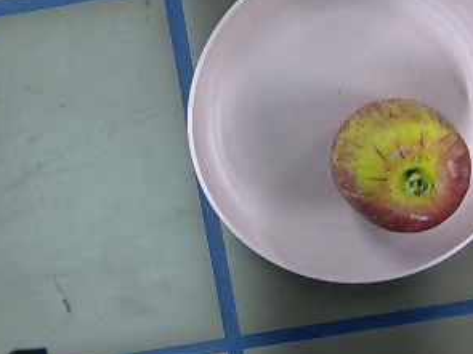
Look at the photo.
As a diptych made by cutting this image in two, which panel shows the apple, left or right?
right
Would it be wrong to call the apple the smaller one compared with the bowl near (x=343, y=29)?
no
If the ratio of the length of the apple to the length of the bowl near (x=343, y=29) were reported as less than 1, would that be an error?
no
